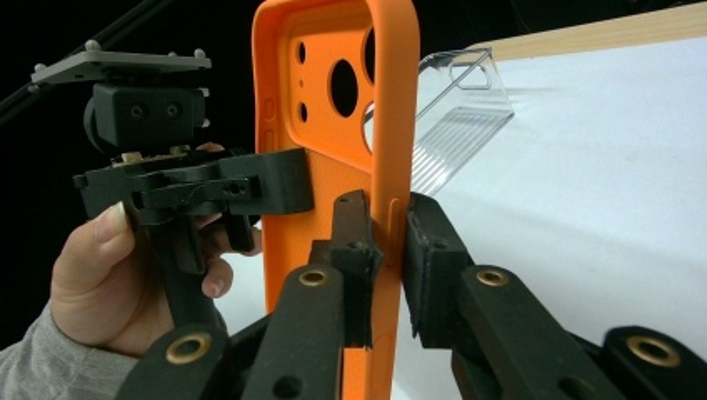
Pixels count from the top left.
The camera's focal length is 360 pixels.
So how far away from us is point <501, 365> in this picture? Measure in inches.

2.0 inches.

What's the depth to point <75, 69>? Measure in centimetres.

17.0 centimetres.

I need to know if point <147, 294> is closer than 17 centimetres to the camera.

No.

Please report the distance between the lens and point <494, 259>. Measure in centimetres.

25.1 centimetres.

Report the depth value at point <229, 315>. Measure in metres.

0.392 metres.

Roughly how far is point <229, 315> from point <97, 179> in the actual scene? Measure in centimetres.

26.6 centimetres.

